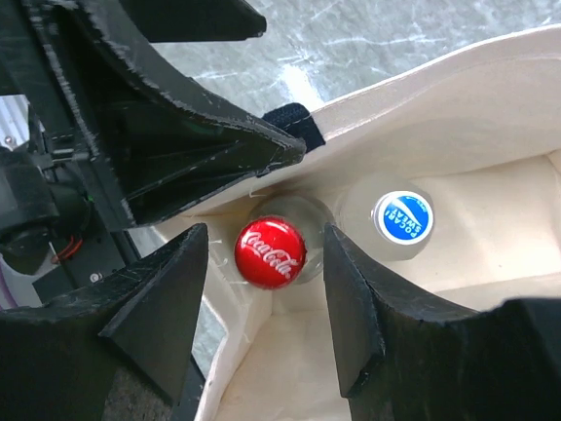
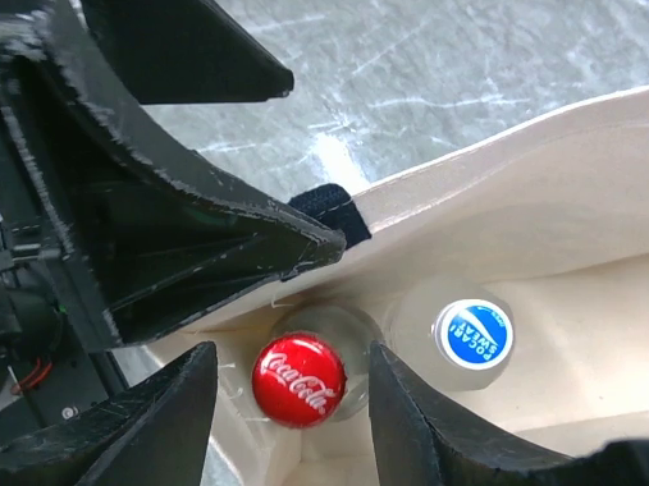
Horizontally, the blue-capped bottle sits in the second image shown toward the right.
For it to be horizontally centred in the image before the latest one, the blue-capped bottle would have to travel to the left.
